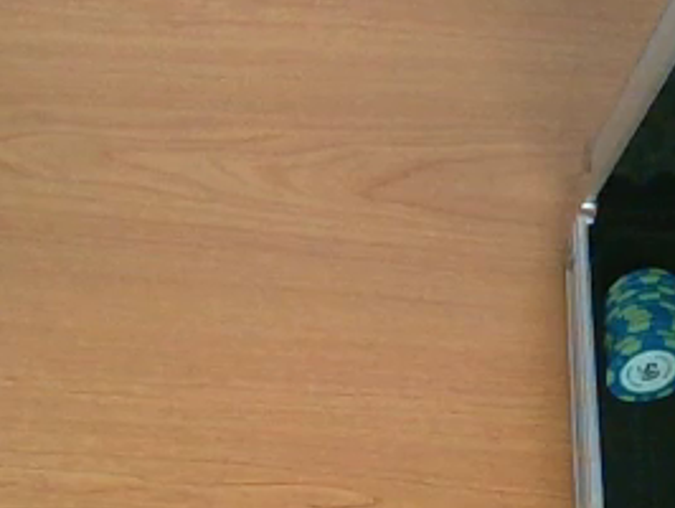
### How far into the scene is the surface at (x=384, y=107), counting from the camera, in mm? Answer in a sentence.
The estimated depth of the surface at (x=384, y=107) from the camera is 557 mm.

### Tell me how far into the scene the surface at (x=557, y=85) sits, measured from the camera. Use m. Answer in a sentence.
From the viewpoint of this photo, the surface at (x=557, y=85) is 0.571 m away.

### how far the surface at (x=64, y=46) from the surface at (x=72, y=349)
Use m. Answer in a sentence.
Measured point to point, the surface at (x=64, y=46) and the surface at (x=72, y=349) are 0.189 m apart.

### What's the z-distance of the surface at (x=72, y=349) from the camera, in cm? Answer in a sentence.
Looking through the camera, the surface at (x=72, y=349) is about 47.4 cm away.

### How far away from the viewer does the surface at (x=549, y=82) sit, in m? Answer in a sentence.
The surface at (x=549, y=82) sits 0.571 m from the camera.

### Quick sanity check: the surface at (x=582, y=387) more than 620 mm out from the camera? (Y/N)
N.

